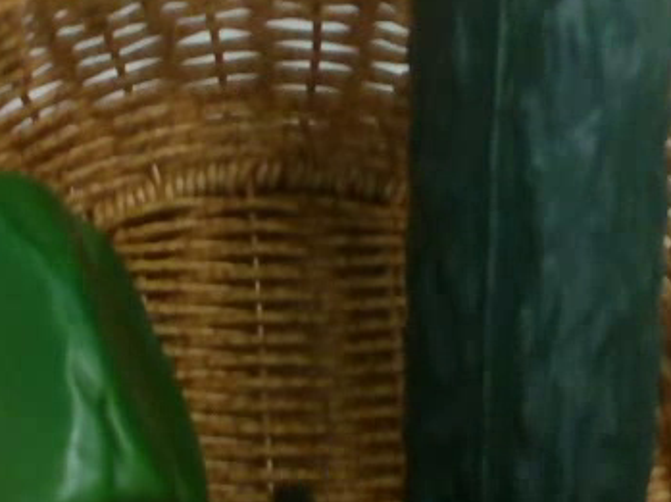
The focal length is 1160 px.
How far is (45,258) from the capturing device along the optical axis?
207mm

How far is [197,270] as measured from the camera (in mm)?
265

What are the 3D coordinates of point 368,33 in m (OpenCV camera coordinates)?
(0.007, -0.046, 0.250)

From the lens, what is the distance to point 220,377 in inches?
10.14

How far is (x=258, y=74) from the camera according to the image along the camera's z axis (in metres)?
0.264

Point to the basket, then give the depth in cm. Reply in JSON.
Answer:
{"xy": [252, 54], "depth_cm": 26.1}

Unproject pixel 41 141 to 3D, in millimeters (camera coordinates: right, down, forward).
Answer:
(-67, -25, 266)

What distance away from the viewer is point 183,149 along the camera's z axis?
0.270 m

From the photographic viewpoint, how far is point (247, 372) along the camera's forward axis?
0.848ft

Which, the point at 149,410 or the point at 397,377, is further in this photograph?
the point at 397,377

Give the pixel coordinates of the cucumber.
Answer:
[543, 289]

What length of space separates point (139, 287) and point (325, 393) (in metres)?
0.049

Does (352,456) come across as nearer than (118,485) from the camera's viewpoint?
No

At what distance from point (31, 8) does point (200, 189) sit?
0.054m

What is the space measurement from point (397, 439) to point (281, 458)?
26 millimetres

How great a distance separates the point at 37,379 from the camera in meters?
0.197

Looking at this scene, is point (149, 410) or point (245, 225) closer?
point (149, 410)

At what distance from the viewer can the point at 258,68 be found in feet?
0.862

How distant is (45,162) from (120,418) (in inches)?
3.54
